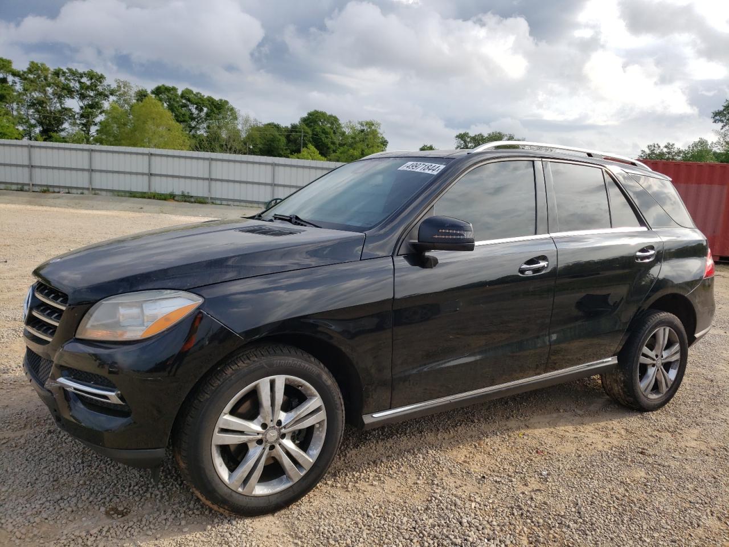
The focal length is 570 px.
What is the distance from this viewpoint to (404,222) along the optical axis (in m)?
2.97

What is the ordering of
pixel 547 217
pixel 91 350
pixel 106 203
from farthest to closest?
pixel 106 203
pixel 547 217
pixel 91 350

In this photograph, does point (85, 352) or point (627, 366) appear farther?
point (627, 366)

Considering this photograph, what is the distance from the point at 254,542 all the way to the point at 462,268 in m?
1.65

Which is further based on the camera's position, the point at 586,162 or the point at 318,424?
the point at 586,162

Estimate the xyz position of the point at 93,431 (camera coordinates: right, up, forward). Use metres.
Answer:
(-1.11, -0.64, 2.33)

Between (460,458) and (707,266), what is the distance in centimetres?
257

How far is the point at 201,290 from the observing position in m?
2.41

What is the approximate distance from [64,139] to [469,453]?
6651 centimetres

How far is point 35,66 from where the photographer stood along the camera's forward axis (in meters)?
62.2

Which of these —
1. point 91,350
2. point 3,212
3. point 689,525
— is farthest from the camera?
point 3,212

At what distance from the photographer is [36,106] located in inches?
2461

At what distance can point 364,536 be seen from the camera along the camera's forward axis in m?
2.55

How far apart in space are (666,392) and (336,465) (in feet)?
8.55

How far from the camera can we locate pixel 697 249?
4328mm

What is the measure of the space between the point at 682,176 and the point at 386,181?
14.0 meters

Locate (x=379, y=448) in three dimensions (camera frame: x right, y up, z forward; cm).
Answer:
(9, -104, 339)

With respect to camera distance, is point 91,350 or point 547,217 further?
point 547,217

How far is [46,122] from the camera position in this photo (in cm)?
6375

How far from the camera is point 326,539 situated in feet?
8.24

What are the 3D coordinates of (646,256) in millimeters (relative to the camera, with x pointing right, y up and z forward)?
(1919, 118, 3902)

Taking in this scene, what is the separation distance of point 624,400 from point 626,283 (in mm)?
933

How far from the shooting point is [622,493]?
9.95ft
